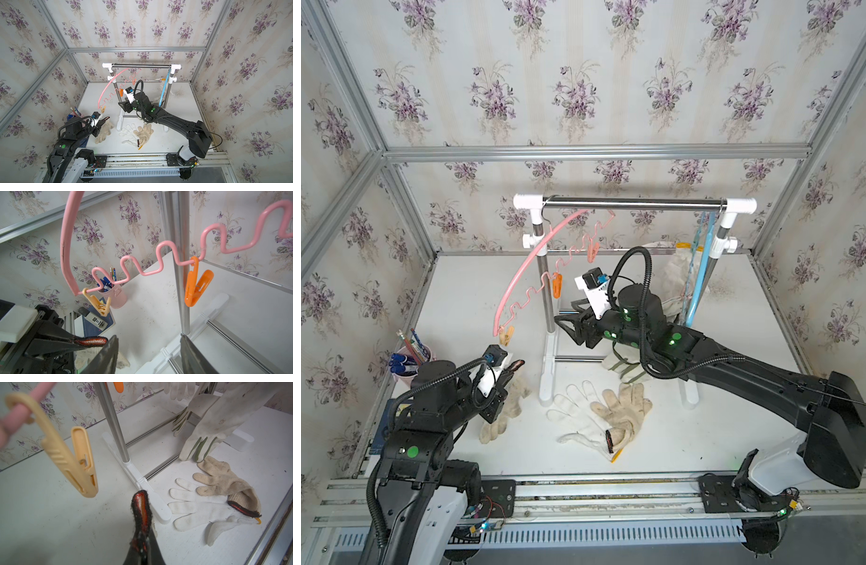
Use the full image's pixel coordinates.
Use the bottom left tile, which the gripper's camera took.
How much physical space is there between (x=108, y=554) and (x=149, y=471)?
0.781 ft

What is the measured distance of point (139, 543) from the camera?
0.235 ft

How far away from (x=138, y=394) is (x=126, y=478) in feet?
1.853

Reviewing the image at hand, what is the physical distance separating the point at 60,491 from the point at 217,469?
522mm

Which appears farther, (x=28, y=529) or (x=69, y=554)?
(x=28, y=529)

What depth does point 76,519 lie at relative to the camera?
0.294m

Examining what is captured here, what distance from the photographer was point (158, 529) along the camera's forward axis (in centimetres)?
26.3

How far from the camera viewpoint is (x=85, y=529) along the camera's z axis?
0.277 m

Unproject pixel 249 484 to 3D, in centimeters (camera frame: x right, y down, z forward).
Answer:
(31.1, 3.2, 30.3)

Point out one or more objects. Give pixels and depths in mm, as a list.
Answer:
- off-white canvas gloves (214,429): 288 mm

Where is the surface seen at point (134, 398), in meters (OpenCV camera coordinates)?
(-0.065, -0.432, 0.645)

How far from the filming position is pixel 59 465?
0.219 ft

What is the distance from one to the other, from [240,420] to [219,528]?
0.876 feet

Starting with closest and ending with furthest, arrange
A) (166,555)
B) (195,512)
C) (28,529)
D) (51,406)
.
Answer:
(166,555), (195,512), (28,529), (51,406)

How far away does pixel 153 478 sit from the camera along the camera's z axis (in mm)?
342

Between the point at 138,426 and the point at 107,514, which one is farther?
the point at 138,426

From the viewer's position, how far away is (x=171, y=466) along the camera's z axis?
359mm

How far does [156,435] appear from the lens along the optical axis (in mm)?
454
